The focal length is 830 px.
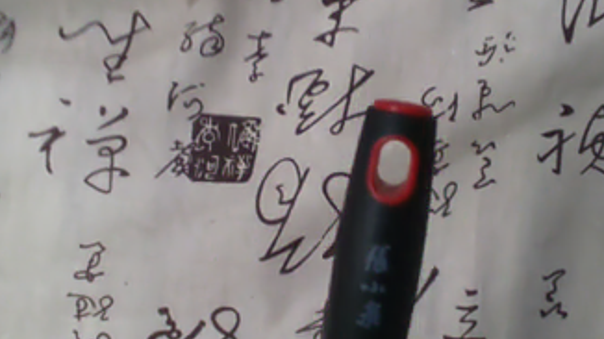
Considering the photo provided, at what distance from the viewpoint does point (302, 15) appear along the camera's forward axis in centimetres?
36.6

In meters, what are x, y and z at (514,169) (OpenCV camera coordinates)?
(0.090, 0.000, 0.353)

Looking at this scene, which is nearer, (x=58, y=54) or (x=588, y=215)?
(x=588, y=215)

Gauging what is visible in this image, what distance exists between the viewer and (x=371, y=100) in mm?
353

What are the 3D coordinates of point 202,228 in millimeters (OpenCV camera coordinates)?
(-43, 26, 360)

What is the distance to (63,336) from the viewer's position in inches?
14.33

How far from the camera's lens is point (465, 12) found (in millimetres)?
356

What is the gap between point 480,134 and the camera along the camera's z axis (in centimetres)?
35.2

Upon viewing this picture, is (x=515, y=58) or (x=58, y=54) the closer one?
(x=515, y=58)

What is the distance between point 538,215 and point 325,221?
0.091 m

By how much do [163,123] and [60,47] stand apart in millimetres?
57

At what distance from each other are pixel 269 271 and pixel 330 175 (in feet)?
0.161

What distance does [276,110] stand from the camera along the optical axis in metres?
0.364

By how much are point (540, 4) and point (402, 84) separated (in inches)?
2.65

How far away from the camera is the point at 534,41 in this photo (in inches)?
13.80

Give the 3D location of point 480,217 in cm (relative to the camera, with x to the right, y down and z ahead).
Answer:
(7.6, 2.1, 35.4)

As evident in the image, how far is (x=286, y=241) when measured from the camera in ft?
1.165

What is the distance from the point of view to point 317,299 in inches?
14.07

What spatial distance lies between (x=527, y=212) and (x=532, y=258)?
0.020 m

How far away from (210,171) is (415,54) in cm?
10.1
